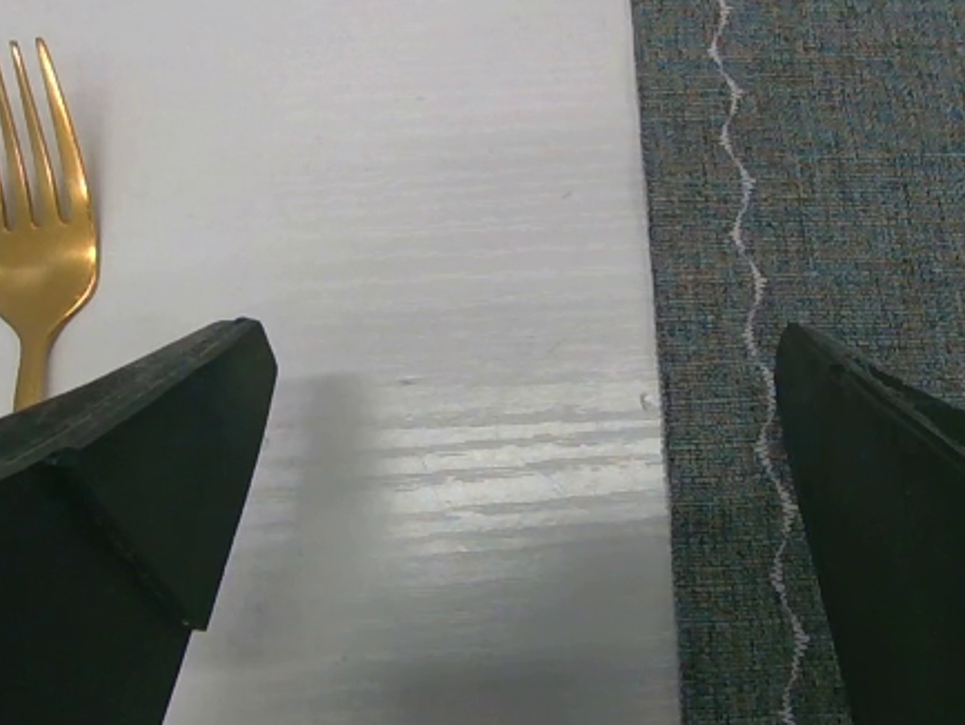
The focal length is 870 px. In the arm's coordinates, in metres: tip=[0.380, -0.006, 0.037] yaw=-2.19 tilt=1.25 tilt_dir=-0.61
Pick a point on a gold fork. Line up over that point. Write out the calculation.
Gold fork: at (32, 223)
Where the gripper would land: (530, 382)
Error right in the picture ≈ -0.114 m
Error up in the picture ≈ 0.034 m
Picture right, in the arm's axes = (cos(yaw), sin(yaw)) = (cos(-2.19), sin(-2.19)) = (-0.580, -0.814)
Picture up, in the arm's axes = (-sin(yaw), cos(yaw)) = (0.814, -0.580)
Move = error right · picture right + error up · picture up = -0.114 · (-0.580, -0.814) + 0.034 · (0.814, -0.580) = (0.094, 0.073) m
Goal = tip + move = (0.380, -0.006) + (0.094, 0.073) = (0.474, 0.067) m
Distance to move = √(0.094² + 0.073²) = 0.119 m
Already lined up (within 0.02 m)? 0.119 ≥ 0.02, so no
